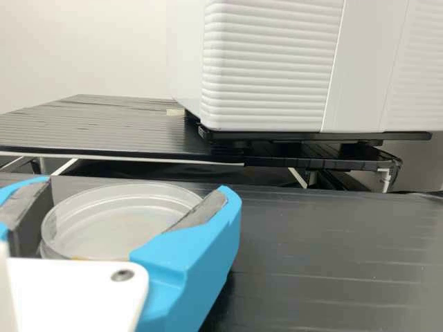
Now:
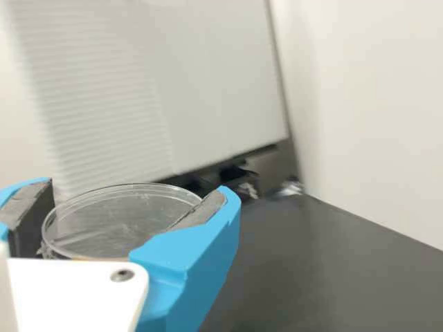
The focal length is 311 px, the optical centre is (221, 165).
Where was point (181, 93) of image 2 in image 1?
[365, 45]
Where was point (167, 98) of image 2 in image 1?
[349, 46]
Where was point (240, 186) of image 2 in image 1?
[375, 170]
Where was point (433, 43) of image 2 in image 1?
out of view
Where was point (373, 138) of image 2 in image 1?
out of view
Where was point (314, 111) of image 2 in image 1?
out of view
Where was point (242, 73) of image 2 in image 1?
[441, 41]
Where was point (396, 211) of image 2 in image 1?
out of view
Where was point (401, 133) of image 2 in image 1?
out of view
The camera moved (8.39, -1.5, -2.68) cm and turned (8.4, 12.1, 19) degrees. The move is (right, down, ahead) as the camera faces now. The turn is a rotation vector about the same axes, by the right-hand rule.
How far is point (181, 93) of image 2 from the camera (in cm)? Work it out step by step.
In image 1: (365, 45)
Lens distortion: small
Corrected for the turn = (365, 45) rotated by (-8.4, -12.1, -19) degrees = (254, 74)
Parallax in x = 254 - 181 = 73 px
Pixels from centre = 254 - 221 = 33 px
Depth = (focal length * move right - pixels from centre * move ahead) / parallax = (311 * 8.39 - 33 * (-2.68)) / 73 = (2609.29 - (-88.44)) / 73 = 2697.73 / 73 = 37.0 cm
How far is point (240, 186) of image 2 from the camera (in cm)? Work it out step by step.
In image 1: (375, 170)
Lens distortion: small
Corrected for the turn = (375, 170) rotated by (-8.4, -12.1, -19) degrees = (302, 177)
Parallax in x = 302 - 240 = 62 px
Pixels from centre = 302 - 221 = 81 px
Depth = (focal length * move right - pixels from centre * move ahead) / parallax = (311 * 8.39 - 81 * (-2.68)) / 62 = (2609.29 - (-217.08)) / 62 = 2826.37 / 62 = 45.6 cm
